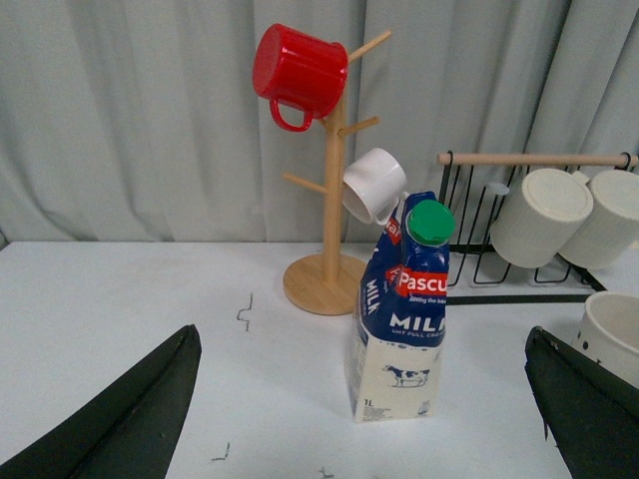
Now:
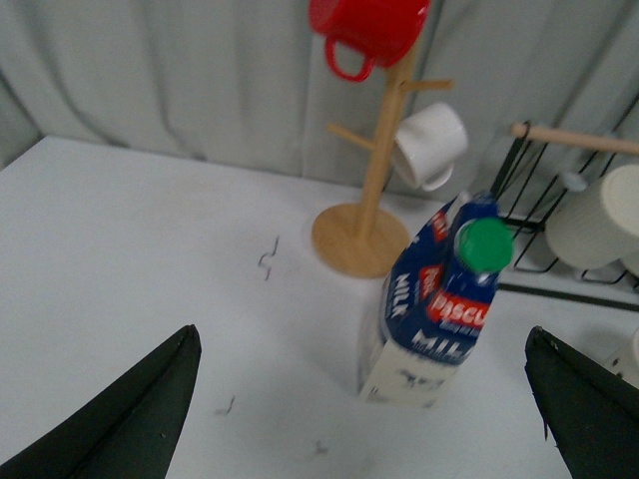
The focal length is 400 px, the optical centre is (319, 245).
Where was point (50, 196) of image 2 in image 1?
[20, 292]
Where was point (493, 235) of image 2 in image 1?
[434, 210]
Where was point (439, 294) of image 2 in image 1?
[402, 272]
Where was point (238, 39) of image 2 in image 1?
[194, 122]
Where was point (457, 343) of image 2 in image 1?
[429, 318]
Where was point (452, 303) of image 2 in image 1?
[415, 279]
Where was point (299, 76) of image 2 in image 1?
[251, 147]
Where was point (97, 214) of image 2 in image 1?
[70, 300]
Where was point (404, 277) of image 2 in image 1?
[373, 282]
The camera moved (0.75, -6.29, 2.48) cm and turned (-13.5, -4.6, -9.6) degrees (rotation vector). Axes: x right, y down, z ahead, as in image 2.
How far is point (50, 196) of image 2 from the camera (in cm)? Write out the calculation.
In image 1: (20, 292)
Lens distortion: small
With the camera's turn undone = (20, 292) rotated by (13.5, 4.6, 9.6) degrees = (68, 152)
Shift in y = 152 - 196 = -44 px
Pixels from centre = 152 - 245 = -93 px
Depth = (focal length · move down - pixels from centre · move ahead) / shift = (400 · (-6.29) - (-93) · 2.48) / (-44) = (-2516 - (-230.64)) / (-44) = -2285.36 / (-44) = 51.9 cm
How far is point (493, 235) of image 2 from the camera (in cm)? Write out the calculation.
In image 1: (434, 210)
Lens distortion: small
With the camera's turn undone = (434, 210) rotated by (13.5, 4.6, 9.6) degrees = (489, 134)
Shift in y = 134 - 235 = -101 px
Pixels from centre = 134 - 245 = -111 px
Depth = (focal length · move down - pixels from centre · move ahead) / shift = (400 · (-6.29) - (-111) · 2.48) / (-101) = (-2516 - (-275.28)) / (-101) = -2240.72 / (-101) = 22.2 cm
